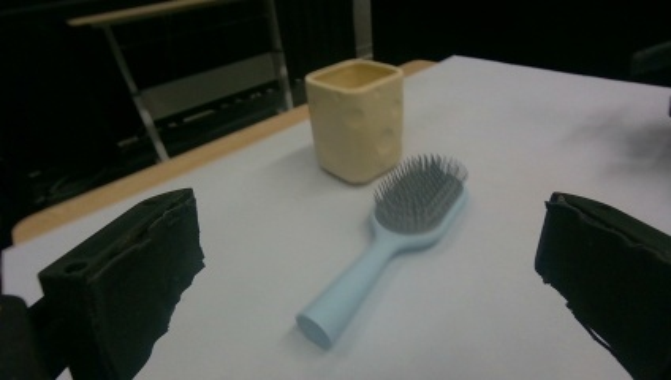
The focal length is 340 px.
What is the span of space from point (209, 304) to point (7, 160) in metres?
1.667

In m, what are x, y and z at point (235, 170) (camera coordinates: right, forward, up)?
(-0.130, 0.443, 0.026)

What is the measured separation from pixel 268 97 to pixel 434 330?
2.331 m

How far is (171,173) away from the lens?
49.4cm

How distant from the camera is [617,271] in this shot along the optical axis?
0.069 meters

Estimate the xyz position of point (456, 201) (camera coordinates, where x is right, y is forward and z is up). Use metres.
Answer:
(0.113, 0.320, -0.011)

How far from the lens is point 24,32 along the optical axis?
1245mm

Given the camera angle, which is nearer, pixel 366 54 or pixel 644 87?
pixel 644 87

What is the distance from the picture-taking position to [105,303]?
0.058 metres

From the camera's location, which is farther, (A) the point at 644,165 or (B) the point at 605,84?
(B) the point at 605,84

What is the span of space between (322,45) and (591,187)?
240.3cm

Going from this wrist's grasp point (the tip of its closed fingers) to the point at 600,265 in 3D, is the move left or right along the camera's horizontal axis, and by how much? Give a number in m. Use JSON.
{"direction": "right", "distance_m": 0.047}

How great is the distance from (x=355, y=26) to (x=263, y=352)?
2.716 metres

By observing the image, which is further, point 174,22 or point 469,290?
point 174,22

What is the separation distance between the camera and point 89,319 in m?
0.056

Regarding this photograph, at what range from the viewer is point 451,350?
0.746 feet

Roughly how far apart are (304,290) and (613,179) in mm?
333

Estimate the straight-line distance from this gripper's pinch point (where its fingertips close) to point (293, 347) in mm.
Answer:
168

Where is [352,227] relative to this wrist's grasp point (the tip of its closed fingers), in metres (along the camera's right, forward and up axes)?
(0.006, 0.220, -0.028)

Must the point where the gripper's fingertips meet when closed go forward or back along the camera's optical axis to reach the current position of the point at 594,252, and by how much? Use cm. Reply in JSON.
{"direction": "back", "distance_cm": 3.9}

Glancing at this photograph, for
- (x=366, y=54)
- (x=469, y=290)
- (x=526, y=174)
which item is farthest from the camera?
(x=366, y=54)

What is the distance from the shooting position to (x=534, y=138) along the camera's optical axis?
1.420 feet

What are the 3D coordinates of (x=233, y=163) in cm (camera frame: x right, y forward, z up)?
(-13.7, 45.9, 3.5)

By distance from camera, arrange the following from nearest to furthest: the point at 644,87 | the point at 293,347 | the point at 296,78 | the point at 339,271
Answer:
the point at 293,347, the point at 339,271, the point at 644,87, the point at 296,78

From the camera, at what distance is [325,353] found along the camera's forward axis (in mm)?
234

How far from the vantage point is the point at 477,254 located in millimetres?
291

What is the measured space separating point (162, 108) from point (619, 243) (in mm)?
1899
